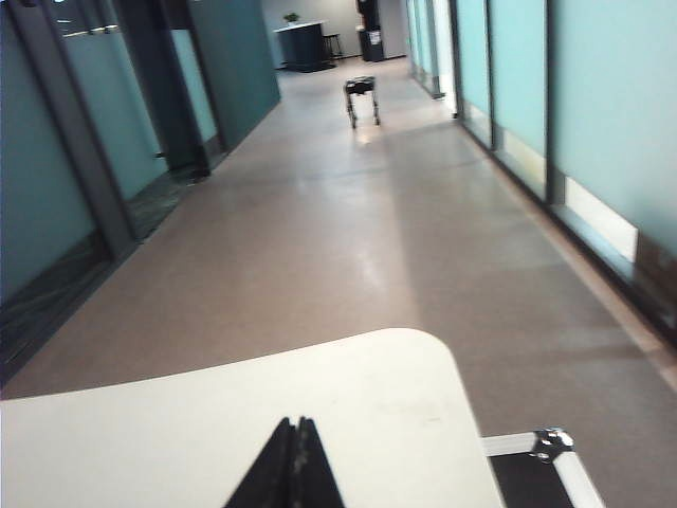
What's the range from the camera to the surface at x=37, y=185? Answer in a sentence.
The camera is 7.3 feet from the surface at x=37, y=185.

Tell me: the surface at x=477, y=119 or the surface at x=308, y=447, which is nearer the camera? Tell me briefly.
The surface at x=308, y=447, it seems.

What's the camera depth reading for the surface at x=629, y=106? Tell me briefly.
About 5.1 feet.

Is the surface at x=563, y=385 less than 2.7 feet from the camera?
no

